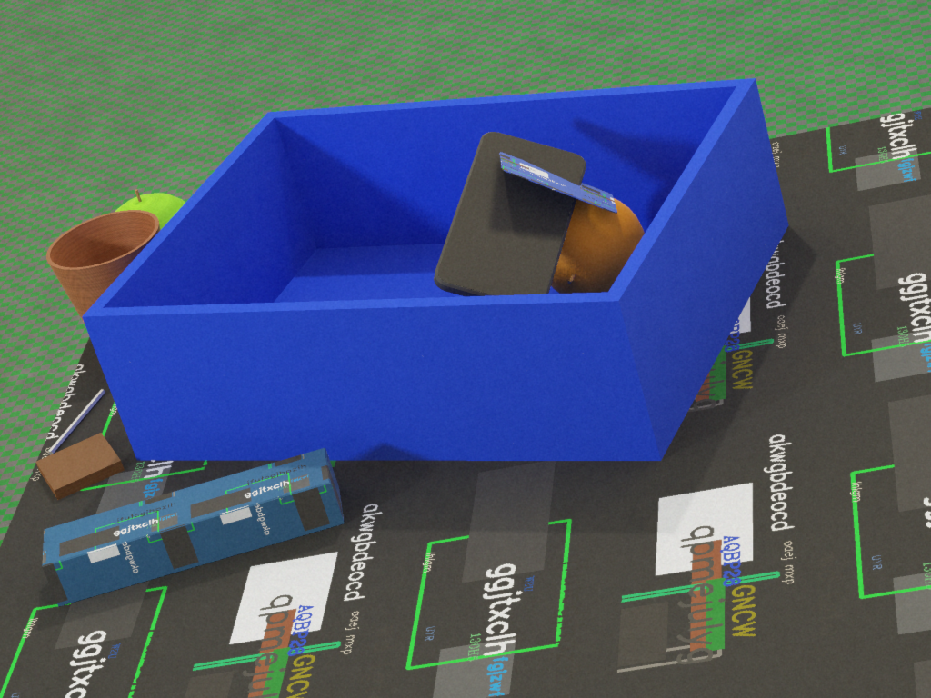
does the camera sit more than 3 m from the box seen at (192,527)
No
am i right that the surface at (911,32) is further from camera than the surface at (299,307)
Yes
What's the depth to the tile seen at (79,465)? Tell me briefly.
The tile seen at (79,465) sits about 1.82 m away.
